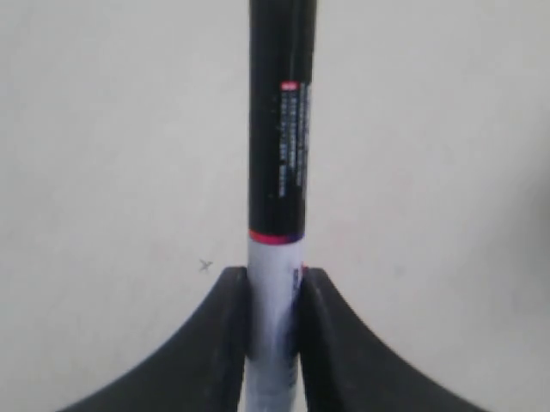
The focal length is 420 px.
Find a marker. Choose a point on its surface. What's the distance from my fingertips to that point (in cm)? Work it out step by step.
Where the fingertips would meet: pixel (279, 299), depth ≈ 12.0 cm
Marker: pixel (278, 128), depth ≈ 8.7 cm
Forward = object depth - fingertip depth = 8.7 - 12.0 = -3.3 cm
Right of the fingertips ≈ -0.1 cm
Down from the fingertips ≈ -4.4 cm
Distance = sqrt(forward^2 + right^2 + down^2) = sqrt((-3.3)^2 + (-0.1)^2 + (-4.4)^2) = 5.5 cm
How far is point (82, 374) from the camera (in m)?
0.258
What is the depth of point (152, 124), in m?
0.240
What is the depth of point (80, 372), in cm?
25.8
